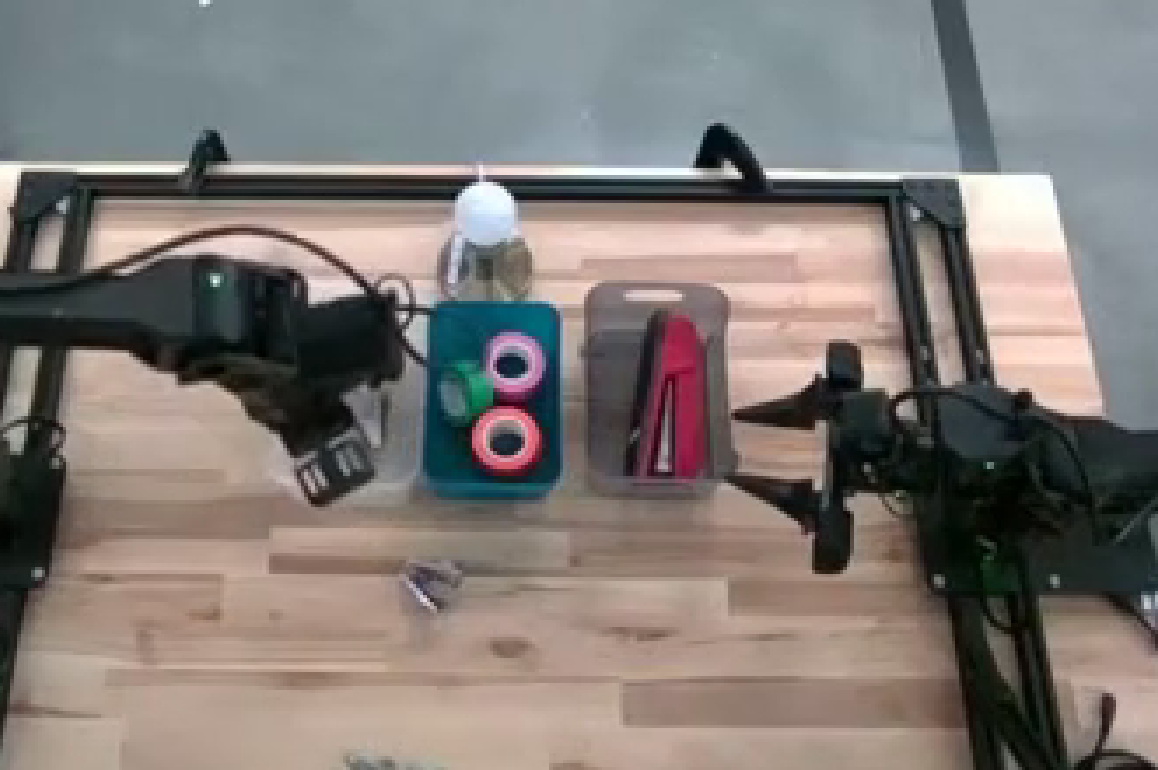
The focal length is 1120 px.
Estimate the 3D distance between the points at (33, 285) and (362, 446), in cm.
27.8
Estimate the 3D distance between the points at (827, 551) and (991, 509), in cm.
16.9
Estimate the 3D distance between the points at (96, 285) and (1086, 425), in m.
0.733
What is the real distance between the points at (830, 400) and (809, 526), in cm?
10.5
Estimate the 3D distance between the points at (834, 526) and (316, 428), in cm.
40.6
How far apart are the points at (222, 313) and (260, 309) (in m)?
0.192
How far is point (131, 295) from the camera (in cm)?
70.0
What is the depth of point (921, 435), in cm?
88.0
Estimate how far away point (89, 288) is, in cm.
69.4
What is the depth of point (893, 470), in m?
0.825
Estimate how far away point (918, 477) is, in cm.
87.4
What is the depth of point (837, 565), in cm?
87.6
